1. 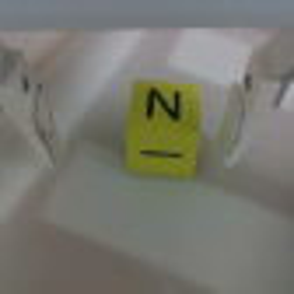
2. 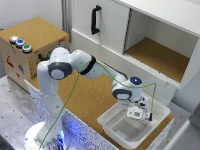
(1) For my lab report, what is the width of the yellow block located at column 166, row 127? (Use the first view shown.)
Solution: 0.031 metres
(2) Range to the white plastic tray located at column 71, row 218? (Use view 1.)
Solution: 0.169 metres
